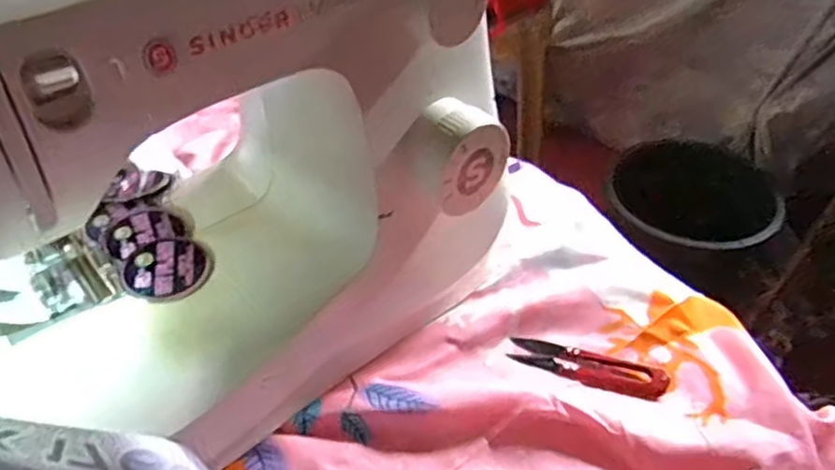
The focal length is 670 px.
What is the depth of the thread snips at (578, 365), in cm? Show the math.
Edge pixels: (507, 353), (666, 391)
True size ≈ 10.9 cm
Apparent size = √((666 − 507)² + (391 − 353)²) = 163 px
Distance = focal length × true size / apparent size = 670 × 10.9 / 163 = 44.8 cm
